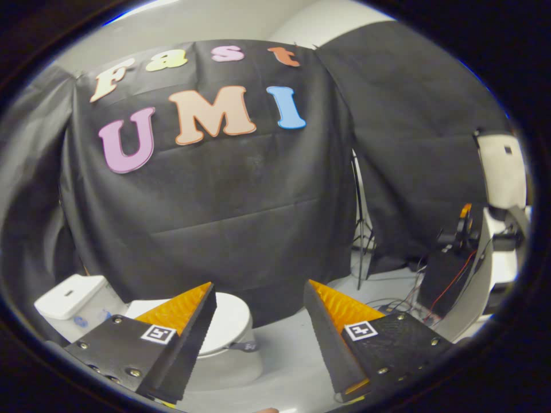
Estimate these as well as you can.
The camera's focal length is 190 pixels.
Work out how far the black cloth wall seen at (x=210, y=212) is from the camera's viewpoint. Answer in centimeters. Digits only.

81.0

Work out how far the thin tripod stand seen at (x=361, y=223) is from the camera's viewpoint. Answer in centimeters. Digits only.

120.2

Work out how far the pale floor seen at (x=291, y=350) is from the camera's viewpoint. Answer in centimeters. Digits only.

66.0

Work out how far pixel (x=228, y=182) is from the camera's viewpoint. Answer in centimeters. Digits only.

82.5

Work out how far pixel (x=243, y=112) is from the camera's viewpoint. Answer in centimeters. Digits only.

81.1

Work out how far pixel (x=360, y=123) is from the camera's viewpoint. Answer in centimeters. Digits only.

100.8

